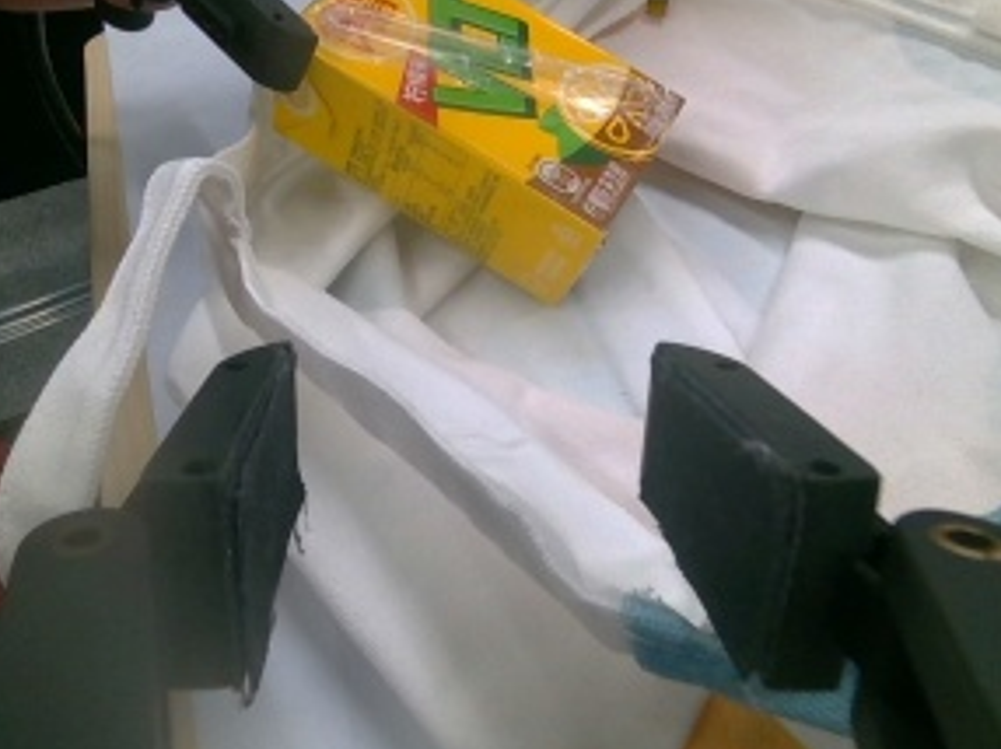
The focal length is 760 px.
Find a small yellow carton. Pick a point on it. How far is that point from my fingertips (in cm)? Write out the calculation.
Where the fingertips would meet: pixel (464, 397), depth ≈ 11.2 cm
Small yellow carton: pixel (491, 120), depth ≈ 21.0 cm
Ahead = object depth - fingertip depth = 21.0 - 11.2 = 9.8 cm
Right of the fingertips ≈ 1.5 cm
Down from the fingertips ≈ -7.1 cm
Total distance = √(ahead² + right² + down²) = √(9.8² + 1.5² + (-7.1)²) = 12.2 cm
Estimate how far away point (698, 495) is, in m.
0.09
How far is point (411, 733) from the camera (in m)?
0.15
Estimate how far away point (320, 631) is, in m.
0.17
